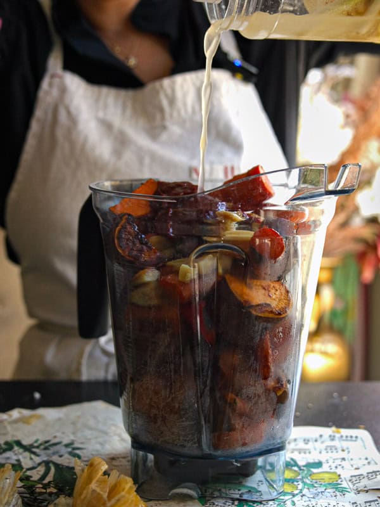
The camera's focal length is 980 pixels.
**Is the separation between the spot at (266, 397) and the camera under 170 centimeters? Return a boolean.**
True

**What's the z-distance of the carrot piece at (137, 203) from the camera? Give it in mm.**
It's roughly 676 millimeters from the lens.

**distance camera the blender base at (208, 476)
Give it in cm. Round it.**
Depth: 70 centimeters.

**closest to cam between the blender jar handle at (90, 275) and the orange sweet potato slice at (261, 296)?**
Looks like the orange sweet potato slice.

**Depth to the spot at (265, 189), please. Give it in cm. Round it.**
That's 68 centimeters.

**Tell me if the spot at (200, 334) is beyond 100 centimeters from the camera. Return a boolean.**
False

